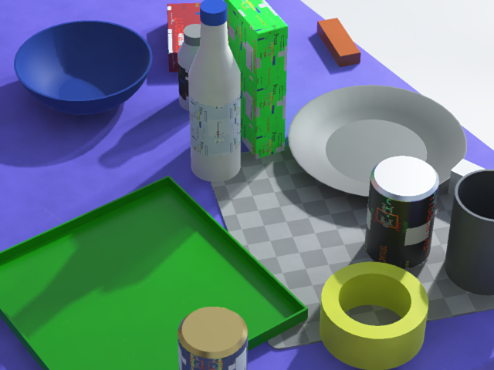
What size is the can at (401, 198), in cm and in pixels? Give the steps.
Physical size ≈ 12.1 cm
Edges: (393, 264), (407, 157)
Size in pixels = sqrt((407 - 393)^2 + (264 - 157)^2) = 108 px
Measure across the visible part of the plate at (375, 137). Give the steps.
Physical size ≈ 21.5 cm
Edges: (291, 152), (460, 124)
Size in pixels = sqrt((460 - 291)^2 + (152 - 124)^2) = 171 px
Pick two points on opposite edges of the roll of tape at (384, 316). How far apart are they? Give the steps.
Physical size ≈ 10.9 cm
Edges: (320, 312), (426, 319)
Size in pixels = sqrt((426 - 320)^2 + (319 - 312)^2) = 106 px
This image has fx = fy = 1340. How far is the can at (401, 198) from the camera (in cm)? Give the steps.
Distance = focal length * physical size / size in pixels = 1340 * 12.1 / 108 = 150.1 cm
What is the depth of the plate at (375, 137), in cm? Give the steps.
Distance = focal length * physical size / size in pixels = 1340 * 21.5 / 171 = 168.5 cm
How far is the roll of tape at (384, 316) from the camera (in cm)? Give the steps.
Distance = focal length * physical size / size in pixels = 1340 * 10.9 / 106 = 137.8 cm
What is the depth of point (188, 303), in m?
1.452
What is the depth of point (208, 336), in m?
1.258
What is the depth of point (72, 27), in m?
1.770
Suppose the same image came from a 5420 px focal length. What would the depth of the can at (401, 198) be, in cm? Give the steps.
Distance = focal length * physical size / size in pixels = 5420 * 12.1 / 108 = 607.2 cm
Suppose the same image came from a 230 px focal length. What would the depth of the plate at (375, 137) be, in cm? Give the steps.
Distance = focal length * physical size / size in pixels = 230 * 21.5 / 171 = 28.9 cm
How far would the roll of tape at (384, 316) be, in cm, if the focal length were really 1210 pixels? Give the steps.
Distance = focal length * physical size / size in pixels = 1210 * 10.9 / 106 = 124.4 cm
